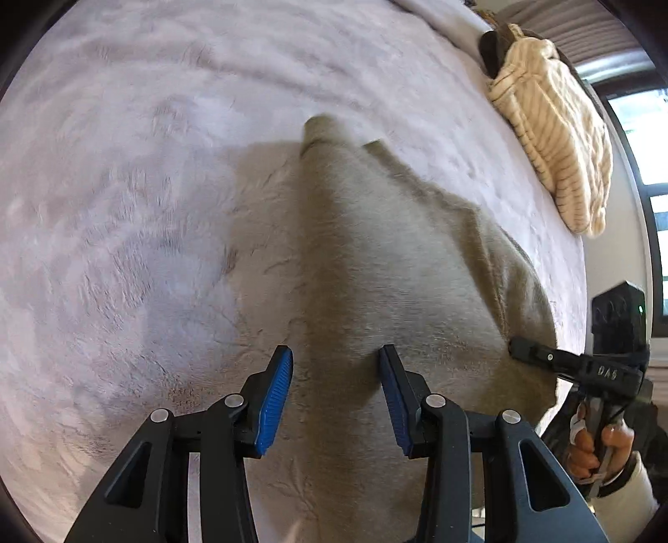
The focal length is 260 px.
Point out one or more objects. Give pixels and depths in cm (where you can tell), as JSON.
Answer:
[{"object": "pale lilac bedspread", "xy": [146, 209], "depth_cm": 11.6}, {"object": "window", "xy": [643, 125]}, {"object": "beige fuzzy garment", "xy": [397, 259]}, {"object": "cream striped knit", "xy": [551, 138]}]

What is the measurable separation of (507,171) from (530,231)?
0.097 metres

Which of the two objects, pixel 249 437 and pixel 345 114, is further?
pixel 345 114

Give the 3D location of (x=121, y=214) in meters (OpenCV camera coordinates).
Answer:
(-0.123, -0.039, 0.107)

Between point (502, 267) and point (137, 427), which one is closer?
point (137, 427)

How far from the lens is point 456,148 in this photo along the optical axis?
241 mm

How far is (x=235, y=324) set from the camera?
0.136 metres

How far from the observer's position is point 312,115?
17.2 cm

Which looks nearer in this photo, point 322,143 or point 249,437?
point 249,437

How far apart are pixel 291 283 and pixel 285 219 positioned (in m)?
0.041

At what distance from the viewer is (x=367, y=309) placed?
0.420 ft

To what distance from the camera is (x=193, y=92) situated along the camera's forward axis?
127 mm

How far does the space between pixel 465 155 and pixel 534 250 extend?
191 mm

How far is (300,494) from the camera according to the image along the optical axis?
0.426 ft

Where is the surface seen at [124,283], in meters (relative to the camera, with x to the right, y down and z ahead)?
(-0.115, 0.002, 0.107)

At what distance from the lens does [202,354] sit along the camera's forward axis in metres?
0.125

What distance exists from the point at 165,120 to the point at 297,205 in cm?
11.4

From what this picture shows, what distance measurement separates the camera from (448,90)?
0.248 m
